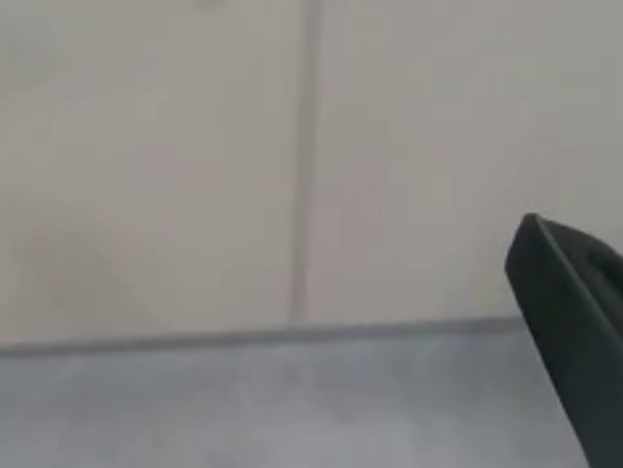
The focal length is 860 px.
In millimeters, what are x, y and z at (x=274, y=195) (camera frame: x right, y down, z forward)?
(-32, -31, 714)

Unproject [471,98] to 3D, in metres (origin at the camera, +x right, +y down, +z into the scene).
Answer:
(0.109, -0.095, 0.653)

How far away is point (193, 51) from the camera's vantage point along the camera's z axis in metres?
0.58

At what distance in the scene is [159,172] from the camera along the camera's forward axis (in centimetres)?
67.6

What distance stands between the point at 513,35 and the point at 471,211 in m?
0.19

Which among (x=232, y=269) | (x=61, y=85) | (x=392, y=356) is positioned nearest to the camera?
(x=61, y=85)

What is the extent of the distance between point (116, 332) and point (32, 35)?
14.90 inches

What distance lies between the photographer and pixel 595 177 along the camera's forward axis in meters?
0.74

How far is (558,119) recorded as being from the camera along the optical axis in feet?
2.23

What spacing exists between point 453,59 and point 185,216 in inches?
9.67

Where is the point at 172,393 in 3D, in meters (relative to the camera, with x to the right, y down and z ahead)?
(-0.156, 0.178, 0.945)

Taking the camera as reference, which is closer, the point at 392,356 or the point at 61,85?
the point at 61,85

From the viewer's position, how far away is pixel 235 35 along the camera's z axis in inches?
22.84

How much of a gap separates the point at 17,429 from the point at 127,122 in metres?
0.45

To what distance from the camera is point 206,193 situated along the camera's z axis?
703mm

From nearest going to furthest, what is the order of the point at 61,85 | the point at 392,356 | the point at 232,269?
the point at 61,85, the point at 232,269, the point at 392,356

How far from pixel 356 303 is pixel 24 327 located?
0.33 m

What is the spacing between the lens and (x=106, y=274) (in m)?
0.77

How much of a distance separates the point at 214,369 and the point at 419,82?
456 mm

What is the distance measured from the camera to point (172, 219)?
0.72 m

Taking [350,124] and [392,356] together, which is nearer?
[350,124]

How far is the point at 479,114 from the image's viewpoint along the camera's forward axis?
666 mm
